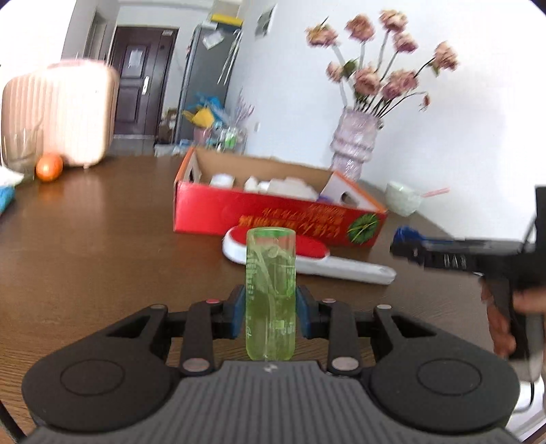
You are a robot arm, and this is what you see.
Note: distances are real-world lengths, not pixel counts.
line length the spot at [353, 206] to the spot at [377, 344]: 42.9 cm
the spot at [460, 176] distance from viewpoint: 59.1 cm
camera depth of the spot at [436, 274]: 39.0 cm
